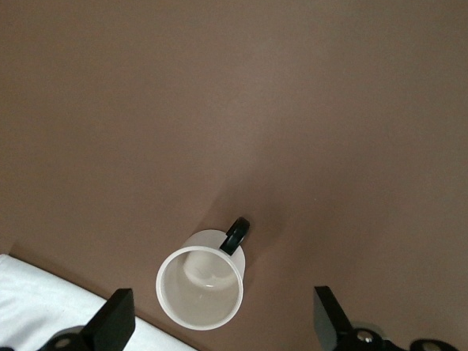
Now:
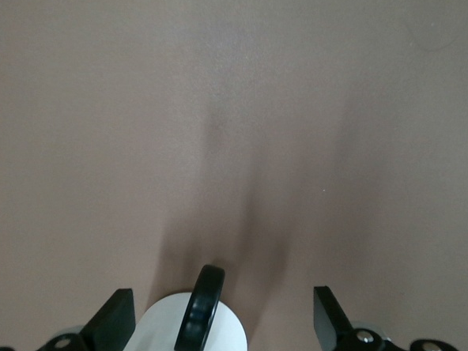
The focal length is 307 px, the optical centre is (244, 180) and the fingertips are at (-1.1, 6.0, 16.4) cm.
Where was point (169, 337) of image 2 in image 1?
[216, 243]
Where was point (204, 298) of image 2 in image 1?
[239, 230]
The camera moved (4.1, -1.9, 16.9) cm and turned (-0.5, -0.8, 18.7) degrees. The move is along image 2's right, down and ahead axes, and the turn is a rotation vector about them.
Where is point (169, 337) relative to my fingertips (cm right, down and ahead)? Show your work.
In image 1: (216, 243)
Lens distortion: small
Corrected for the turn = (216, 243) rotated by (0.5, 0.8, -18.7) degrees = (241, 245)
Parallax in y = 245 − 337 = -92 px
Pixels from centre = 245 − 180 = 65 px
Depth = (focal length × move down − pixels from centre × move ahead) / parallax = (307 × (-1.9) − 65 × 16.9) / (-92) = (-583.3 − 1098.5) / (-92) = -1681.8 / (-92) = 18.3 cm
Right of the camera = (x − centre x) × depth / focal length = (169 − 244) × 18.3 / 307 = -4.5 cm
Down from the camera = (y − centre y) × depth / focal length = (337 − 180) × 18.3 / 307 = 9.4 cm
Offset = (right, down, depth) − fingertips = (-4.5, 9.4, 18.3) − (-1.1, 6.0, 16.4) = (-3.4, 3.4, 1.9) cm
Between the fingers? no
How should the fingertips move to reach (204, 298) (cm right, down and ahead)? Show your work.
In image 1: (239, 230)
Lens distortion: small
Corrected for the turn = (239, 230) rotated by (0.5, 0.8, -18.7) degrees = (259, 226)
Parallax in y = 226 − 298 = -72 px
Pixels from centre = 226 − 180 = 46 px
Depth = (focal length × move down − pixels from centre × move ahead) / parallax = (307 × (-1.9) − 46 × 16.9) / (-72) = (-583.3 − 777.4) / (-72) = -1360.7 / (-72) = 18.9 cm
Right of the camera = (x − centre x) × depth / focal length = (204 − 244) × 18.9 / 307 = -2.5 cm
Down from the camera = (y − centre y) × depth / focal length = (298 − 180) × 18.9 / 307 = 7.3 cm
Offset = (right, down, depth) − fingertips = (-2.5, 7.3, 18.9) − (-1.1, 6.0, 16.4) = (-1.4, 1.3, 2.5) cm
Between the fingers? no
